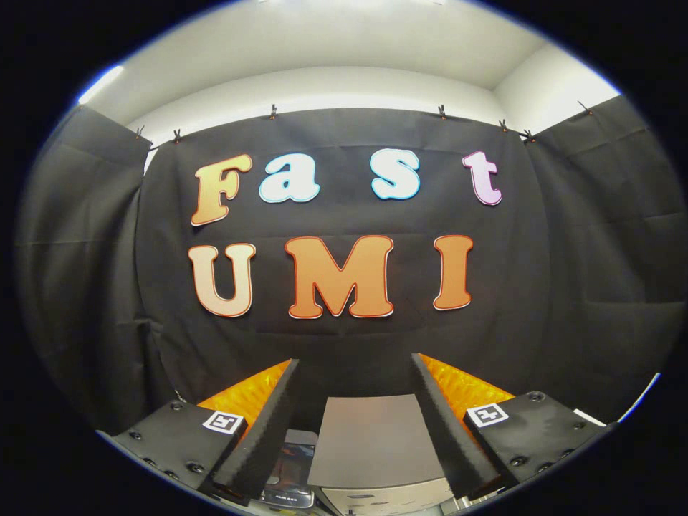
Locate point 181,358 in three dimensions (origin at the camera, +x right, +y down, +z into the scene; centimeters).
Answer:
(-77.7, 53.8, 77.5)

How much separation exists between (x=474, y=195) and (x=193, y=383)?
1.616m

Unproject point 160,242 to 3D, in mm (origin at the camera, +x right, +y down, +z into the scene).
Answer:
(-849, -85, 802)

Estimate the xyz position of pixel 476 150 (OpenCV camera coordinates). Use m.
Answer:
(0.594, -0.562, 0.803)

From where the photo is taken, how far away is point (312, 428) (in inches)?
29.73

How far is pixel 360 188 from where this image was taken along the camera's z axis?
0.808m

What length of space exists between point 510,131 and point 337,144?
97.7cm

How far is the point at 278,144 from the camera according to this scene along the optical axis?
0.836 meters

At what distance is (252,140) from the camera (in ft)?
2.755

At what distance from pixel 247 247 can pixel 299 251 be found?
203 mm

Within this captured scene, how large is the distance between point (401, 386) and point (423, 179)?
37.29 inches

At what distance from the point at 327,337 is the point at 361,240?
415mm

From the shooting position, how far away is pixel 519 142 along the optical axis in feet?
2.617

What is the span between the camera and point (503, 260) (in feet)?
2.547

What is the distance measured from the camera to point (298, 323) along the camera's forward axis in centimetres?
79.0

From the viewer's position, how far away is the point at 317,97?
85.9 centimetres

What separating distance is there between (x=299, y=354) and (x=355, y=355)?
21.3 centimetres

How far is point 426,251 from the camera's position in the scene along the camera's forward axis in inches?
31.05
